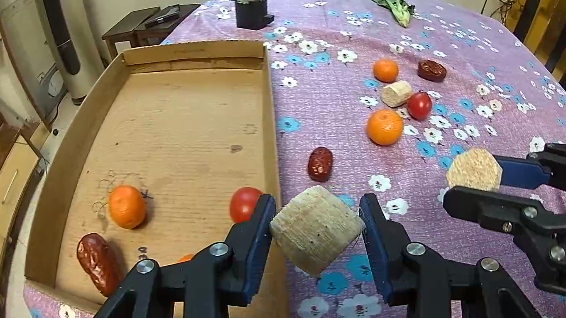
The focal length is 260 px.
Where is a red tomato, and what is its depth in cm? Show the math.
Position in the image: (420, 104)
Edges: (414, 94), (426, 118)
Span in pixels = sqrt((426 - 414)^2 + (118 - 94)^2) = 27 px
Real span: about 3.0 cm
Depth = focal length * real span / span in pixels = 260 * 3.0 / 27 = 28.9 cm
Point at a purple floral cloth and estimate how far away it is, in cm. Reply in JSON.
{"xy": [498, 101], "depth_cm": 30.1}
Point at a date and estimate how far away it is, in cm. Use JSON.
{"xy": [321, 160], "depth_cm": 21.0}
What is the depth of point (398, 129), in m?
0.235
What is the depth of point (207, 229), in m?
0.167
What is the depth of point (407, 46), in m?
0.410
